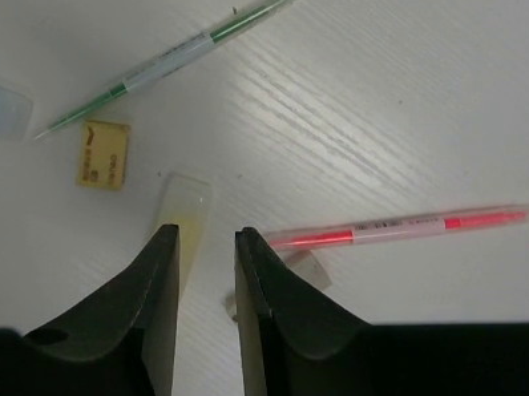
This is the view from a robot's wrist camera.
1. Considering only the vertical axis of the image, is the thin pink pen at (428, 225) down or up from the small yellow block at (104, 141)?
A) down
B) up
A
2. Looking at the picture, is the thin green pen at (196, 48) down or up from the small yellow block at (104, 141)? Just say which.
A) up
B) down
A
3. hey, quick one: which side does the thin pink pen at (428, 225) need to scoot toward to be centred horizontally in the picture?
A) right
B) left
B
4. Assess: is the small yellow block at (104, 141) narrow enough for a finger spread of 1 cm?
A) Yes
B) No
B
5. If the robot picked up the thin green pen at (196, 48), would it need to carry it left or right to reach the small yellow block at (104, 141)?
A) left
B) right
A
